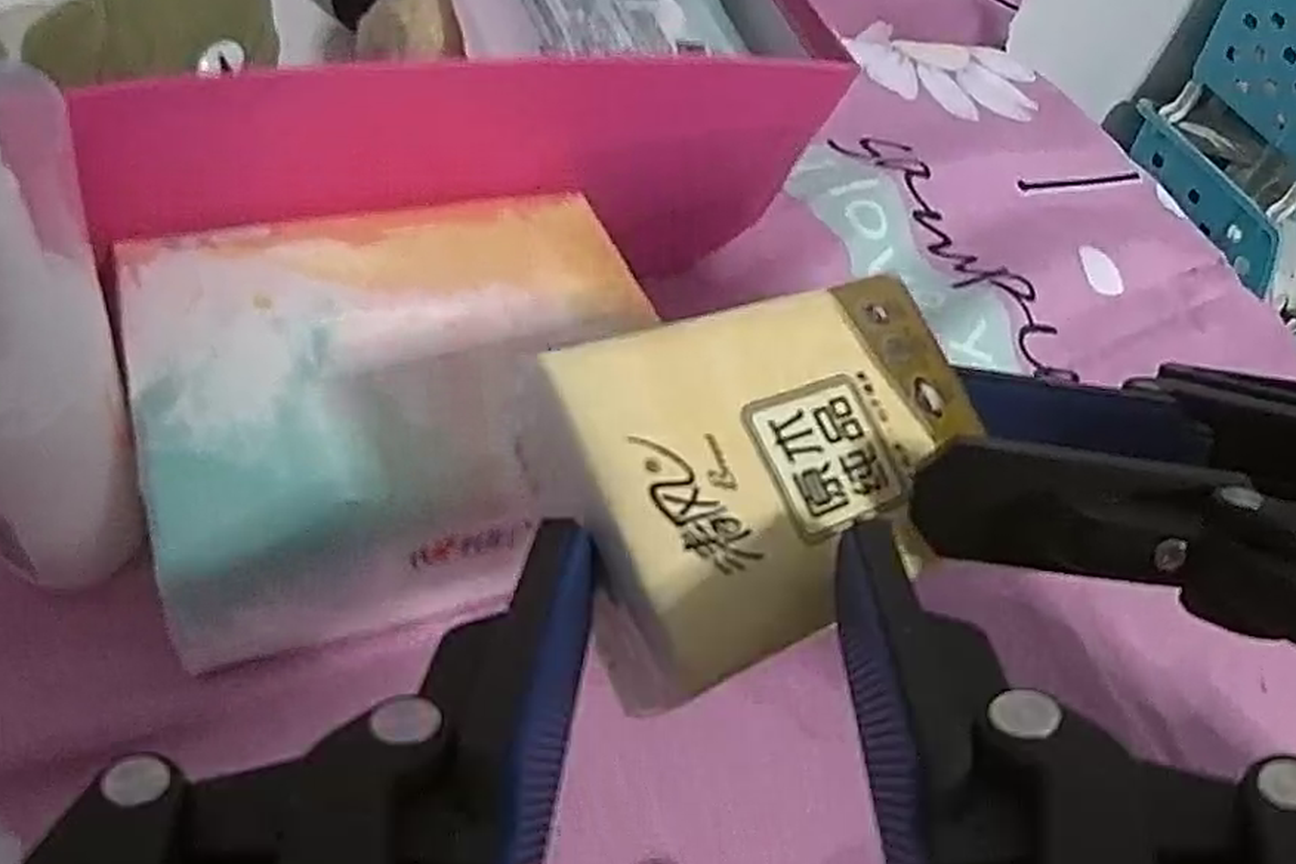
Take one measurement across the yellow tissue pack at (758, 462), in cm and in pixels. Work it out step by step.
True size ≈ 5.0 cm
Edge pixels: (697, 316), (828, 628)
Apparent size = √((828 − 697)² + (628 − 316)²) = 338 px
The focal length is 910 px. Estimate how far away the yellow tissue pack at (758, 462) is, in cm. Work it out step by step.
Depth = focal length × true size / apparent size = 910 × 5.0 / 338 = 13.5 cm
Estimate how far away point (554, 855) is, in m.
0.172
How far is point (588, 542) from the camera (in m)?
0.118
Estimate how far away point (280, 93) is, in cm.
16.7
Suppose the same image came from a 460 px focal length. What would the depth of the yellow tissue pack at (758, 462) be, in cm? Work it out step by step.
Depth = focal length × true size / apparent size = 460 × 5.0 / 338 = 6.8 cm
